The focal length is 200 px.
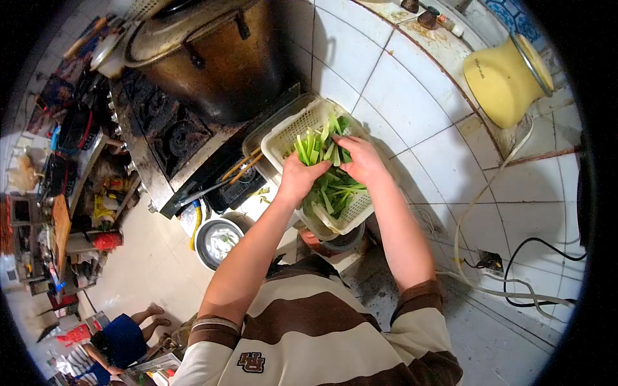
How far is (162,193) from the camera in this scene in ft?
1.538

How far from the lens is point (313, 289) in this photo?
1.177 feet

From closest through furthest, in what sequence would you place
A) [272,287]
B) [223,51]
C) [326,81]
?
[223,51]
[272,287]
[326,81]

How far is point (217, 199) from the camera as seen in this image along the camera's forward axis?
0.572 m

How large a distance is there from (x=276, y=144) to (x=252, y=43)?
287mm

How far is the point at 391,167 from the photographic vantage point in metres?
0.459

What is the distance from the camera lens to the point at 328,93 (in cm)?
46.6

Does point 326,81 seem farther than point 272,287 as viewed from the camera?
Yes

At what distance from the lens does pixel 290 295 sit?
350 mm

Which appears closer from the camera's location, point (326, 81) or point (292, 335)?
point (292, 335)

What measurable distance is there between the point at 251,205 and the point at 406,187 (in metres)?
0.441

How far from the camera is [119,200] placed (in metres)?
1.220

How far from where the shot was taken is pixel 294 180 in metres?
0.350

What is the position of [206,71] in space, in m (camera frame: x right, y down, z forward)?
(-0.126, -0.196, 0.227)

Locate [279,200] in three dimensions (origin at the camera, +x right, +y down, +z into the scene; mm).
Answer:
(-21, -3, 352)

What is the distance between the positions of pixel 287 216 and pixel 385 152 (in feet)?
1.001

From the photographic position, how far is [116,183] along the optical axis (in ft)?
3.882

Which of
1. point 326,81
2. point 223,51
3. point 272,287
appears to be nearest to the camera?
point 223,51

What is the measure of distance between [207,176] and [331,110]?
39.1cm

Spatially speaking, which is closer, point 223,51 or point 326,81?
point 223,51

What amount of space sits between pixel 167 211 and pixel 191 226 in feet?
0.362

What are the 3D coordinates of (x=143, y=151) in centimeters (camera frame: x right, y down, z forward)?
(-46.2, -15.9, 47.8)

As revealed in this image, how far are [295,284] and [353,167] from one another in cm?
26.5
